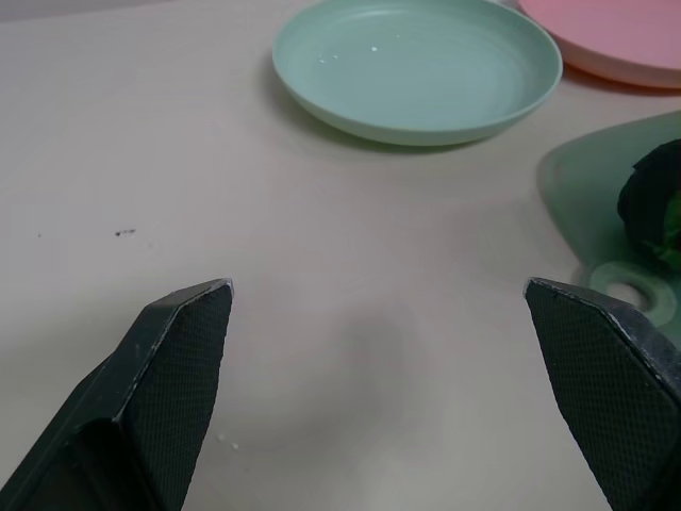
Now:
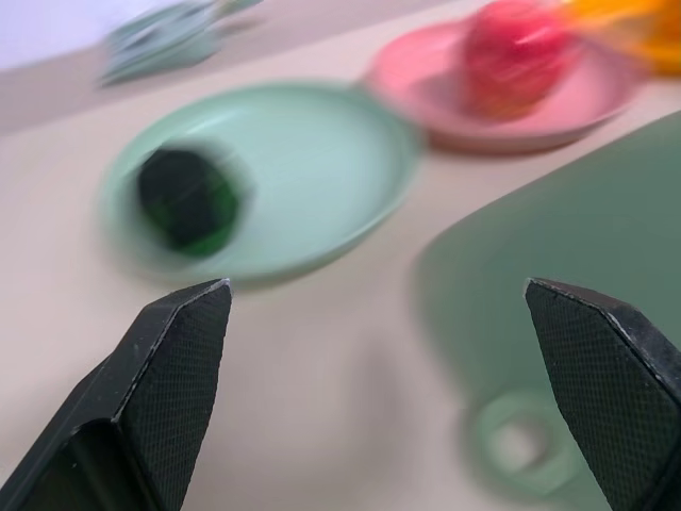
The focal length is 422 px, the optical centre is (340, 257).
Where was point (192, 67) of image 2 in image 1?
out of view
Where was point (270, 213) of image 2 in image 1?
[416, 99]
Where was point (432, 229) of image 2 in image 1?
[563, 136]
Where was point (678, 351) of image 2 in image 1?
on the gripper
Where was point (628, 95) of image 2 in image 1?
out of view
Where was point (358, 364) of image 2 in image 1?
[493, 219]
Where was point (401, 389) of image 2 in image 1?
[530, 242]
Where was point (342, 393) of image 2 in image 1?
[480, 235]
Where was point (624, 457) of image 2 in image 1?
on the gripper
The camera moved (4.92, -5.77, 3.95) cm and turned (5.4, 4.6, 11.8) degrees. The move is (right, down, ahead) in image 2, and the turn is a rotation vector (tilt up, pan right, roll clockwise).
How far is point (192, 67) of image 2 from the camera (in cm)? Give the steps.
Same point in image 1: out of view, so can't triangulate
Depth by eye ≈ 43.4 cm
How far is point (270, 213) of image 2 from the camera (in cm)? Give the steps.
Same point in image 1: (416, 99)
Lens distortion: small
Without the rotation = (416, 99) rotated by (-5.4, -4.6, -11.8) degrees = (351, 136)
Parallax in x = 351 - 270 = 81 px
Pixels from centre = 351 - 340 = 11 px
Depth = (focal length × move right - pixels from centre × move ahead) / parallax = (422 × 4.92 - 11 × 3.95) / 81 = (2076.24 - 43.45) / 81 = 2032.79 / 81 = 25.1 cm
